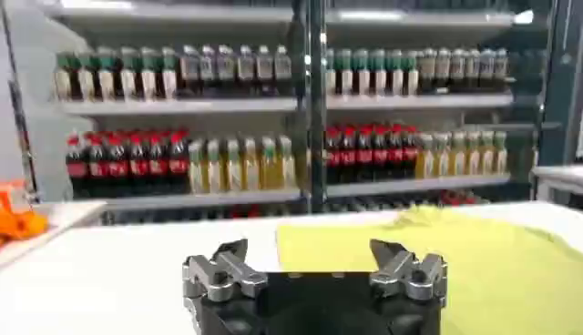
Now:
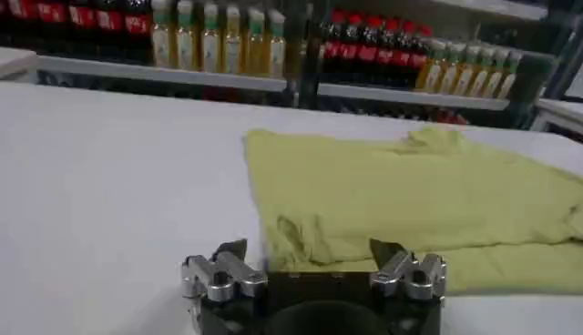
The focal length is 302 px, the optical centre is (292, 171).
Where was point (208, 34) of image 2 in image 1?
[231, 163]
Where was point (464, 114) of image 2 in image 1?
[474, 191]
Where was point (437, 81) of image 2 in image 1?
[434, 167]
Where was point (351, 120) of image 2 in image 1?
[347, 218]
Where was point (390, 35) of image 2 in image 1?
[381, 138]
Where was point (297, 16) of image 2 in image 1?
[300, 138]
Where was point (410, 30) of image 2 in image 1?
[398, 130]
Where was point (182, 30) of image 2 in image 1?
[211, 163]
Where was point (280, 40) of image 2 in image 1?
[289, 158]
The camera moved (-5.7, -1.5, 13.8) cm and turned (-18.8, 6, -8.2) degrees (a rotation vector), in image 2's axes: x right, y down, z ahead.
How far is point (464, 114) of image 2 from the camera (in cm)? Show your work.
In image 1: (474, 191)
Lens distortion: small
Without the rotation = (474, 191) rotated by (18.8, -6, 8.2) degrees = (439, 115)
Disparity in x = 439 - 464 = -25 px
Pixels from centre = 439 - 292 = 147 px
Depth = (focal length * move right - pixels from centre * move ahead) / disparity = (302 * (-5.7) - 147 * 13.8) / (-25) = (-1721.4 - 2028.6) / (-25) = -3750 / (-25) = 150.0 cm
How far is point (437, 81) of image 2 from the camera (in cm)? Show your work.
In image 1: (434, 167)
Lens distortion: small
Without the rotation = (434, 167) rotated by (18.8, -6, 8.2) degrees = (409, 85)
Disparity in x = 409 - 437 = -28 px
Pixels from centre = 409 - 292 = 117 px
Depth = (focal length * move right - pixels from centre * move ahead) / disparity = (302 * (-5.7) - 117 * 13.8) / (-28) = (-1721.4 - 1614.6) / (-28) = -3336 / (-28) = 119.1 cm
